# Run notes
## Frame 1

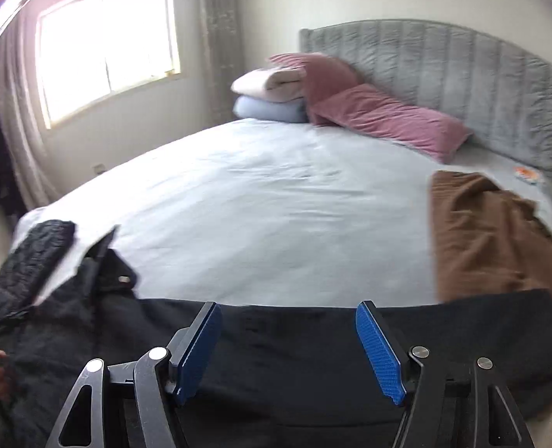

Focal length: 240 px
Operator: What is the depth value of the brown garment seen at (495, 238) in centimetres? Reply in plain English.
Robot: From where the picture was taken, the brown garment seen at (495, 238) is about 31.0 centimeters away.
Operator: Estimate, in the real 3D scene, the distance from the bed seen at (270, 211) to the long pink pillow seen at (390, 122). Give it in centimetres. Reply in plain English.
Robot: The distance from the bed seen at (270, 211) to the long pink pillow seen at (390, 122) is 72.6 centimeters.
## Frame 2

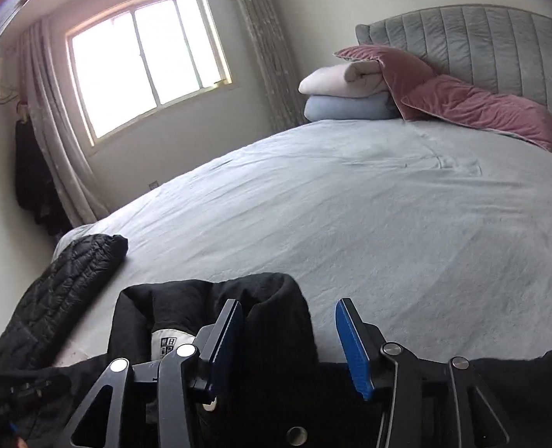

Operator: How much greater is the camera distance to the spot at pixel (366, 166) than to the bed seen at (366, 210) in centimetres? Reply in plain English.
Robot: The depth gap between the bed seen at (366, 210) and the farther spot at pixel (366, 166) is 15.8 centimeters.
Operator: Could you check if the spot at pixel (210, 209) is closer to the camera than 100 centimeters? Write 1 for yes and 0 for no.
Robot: 1
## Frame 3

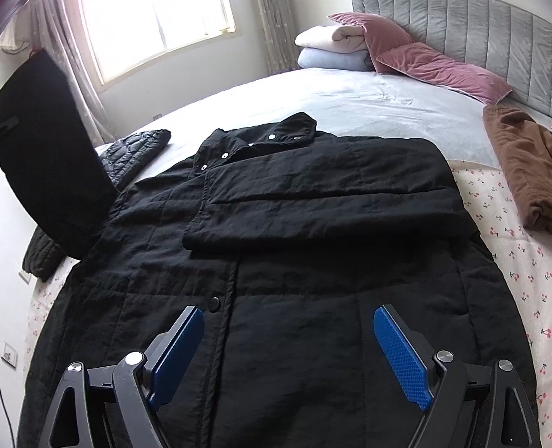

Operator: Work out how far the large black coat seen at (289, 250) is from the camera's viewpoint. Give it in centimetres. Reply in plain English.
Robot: The picture puts the large black coat seen at (289, 250) at a depth of 24.6 centimeters.
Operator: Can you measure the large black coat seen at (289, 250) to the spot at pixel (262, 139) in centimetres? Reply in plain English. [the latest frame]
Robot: The large black coat seen at (289, 250) and the spot at pixel (262, 139) sit about 25.2 centimeters from each other.
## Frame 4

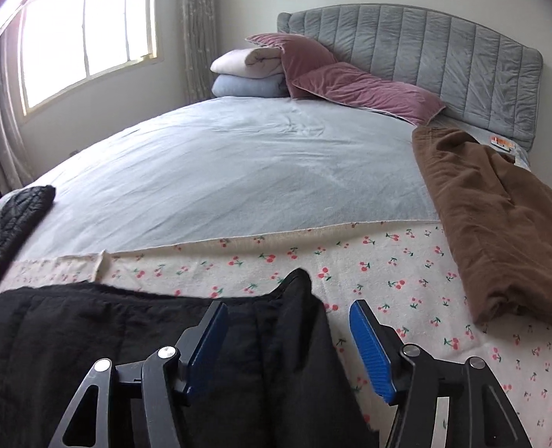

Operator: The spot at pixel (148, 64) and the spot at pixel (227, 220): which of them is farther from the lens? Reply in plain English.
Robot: Depth comparison of the spot at pixel (148, 64) and the spot at pixel (227, 220): the farther is the spot at pixel (148, 64).
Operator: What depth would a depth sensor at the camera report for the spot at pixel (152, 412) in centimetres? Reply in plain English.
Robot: The range from the camera to the spot at pixel (152, 412) is 4.2 centimeters.
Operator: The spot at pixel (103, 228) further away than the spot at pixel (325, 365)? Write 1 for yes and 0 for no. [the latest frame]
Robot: 1
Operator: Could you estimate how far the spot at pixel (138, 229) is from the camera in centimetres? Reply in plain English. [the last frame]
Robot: Along the camera's viewing axis, the spot at pixel (138, 229) is 31.7 centimeters out.
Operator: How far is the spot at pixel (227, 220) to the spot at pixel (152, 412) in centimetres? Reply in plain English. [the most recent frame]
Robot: From the spot at pixel (227, 220) to the spot at pixel (152, 412) it is 28.1 centimeters.
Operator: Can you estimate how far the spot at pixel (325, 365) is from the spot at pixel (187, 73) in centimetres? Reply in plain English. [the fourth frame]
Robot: The vector from the spot at pixel (187, 73) to the spot at pixel (325, 365) has a length of 244.2 centimeters.
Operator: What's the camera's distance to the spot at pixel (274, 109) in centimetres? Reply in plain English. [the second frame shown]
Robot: Relative to the camera, the spot at pixel (274, 109) sits at a depth of 198.6 centimeters.
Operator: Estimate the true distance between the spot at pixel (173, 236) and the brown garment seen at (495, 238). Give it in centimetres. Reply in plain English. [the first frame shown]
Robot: The estimated distance from the brown garment seen at (495, 238) to the spot at pixel (173, 236) is 65.7 centimeters.
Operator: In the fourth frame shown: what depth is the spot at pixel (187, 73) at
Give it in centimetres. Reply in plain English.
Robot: The range from the camera to the spot at pixel (187, 73) is 182.9 centimeters.
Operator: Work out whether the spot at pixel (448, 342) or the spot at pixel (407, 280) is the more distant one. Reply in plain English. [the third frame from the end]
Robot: From the camera's viewpoint, the farther of the spot at pixel (448, 342) and the spot at pixel (407, 280) is the spot at pixel (407, 280).
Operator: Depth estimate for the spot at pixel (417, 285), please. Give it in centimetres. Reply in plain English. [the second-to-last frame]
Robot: In camera coordinates, the spot at pixel (417, 285) has a depth of 18.4 centimeters.
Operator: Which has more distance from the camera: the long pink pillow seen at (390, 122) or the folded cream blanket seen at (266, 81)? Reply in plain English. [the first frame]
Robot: Of the folded cream blanket seen at (266, 81) and the long pink pillow seen at (390, 122), the camera is farther from the folded cream blanket.
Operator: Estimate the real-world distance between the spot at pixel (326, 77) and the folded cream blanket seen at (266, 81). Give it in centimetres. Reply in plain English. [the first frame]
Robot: The distance from the spot at pixel (326, 77) to the folded cream blanket seen at (266, 81) is 31.5 centimeters.
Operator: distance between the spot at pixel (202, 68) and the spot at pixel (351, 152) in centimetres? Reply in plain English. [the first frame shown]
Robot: distance from the spot at pixel (202, 68) to the spot at pixel (351, 152) is roughly 196.5 centimeters
